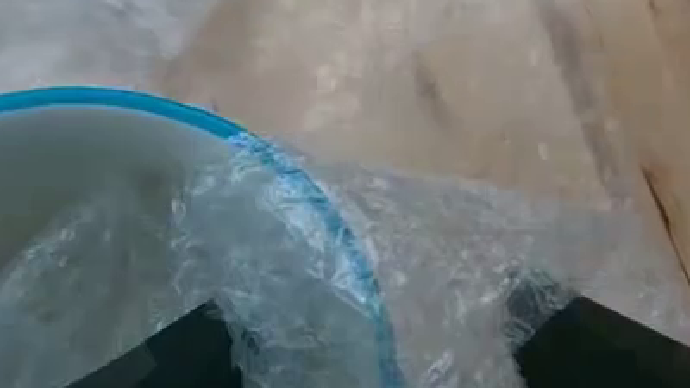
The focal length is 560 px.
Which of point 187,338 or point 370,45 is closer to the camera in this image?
point 187,338

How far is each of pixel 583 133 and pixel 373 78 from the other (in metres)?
0.08

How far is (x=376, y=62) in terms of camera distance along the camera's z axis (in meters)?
0.20

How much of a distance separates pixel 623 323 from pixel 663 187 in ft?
0.46

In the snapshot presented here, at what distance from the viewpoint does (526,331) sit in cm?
9.5

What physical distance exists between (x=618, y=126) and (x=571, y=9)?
48 mm

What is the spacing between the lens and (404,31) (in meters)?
0.20

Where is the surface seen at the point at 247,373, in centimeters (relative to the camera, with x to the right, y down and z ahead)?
(-1.5, 2.7, 8.4)

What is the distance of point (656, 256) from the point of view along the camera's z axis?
191 millimetres

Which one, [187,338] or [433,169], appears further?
[433,169]

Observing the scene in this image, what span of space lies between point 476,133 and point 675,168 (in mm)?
73

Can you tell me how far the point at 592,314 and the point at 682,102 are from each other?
16.0cm

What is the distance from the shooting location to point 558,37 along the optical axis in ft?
0.68

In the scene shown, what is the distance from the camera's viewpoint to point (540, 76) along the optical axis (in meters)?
0.20

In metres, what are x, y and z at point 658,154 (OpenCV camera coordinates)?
(0.112, -0.014, 0.202)

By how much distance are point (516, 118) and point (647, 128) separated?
4.9 centimetres

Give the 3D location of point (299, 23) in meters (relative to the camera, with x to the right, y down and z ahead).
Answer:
(-0.016, -0.060, 0.195)

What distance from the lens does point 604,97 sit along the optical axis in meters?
0.20

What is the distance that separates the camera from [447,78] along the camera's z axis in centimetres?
19.8

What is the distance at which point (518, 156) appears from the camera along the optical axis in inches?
7.68
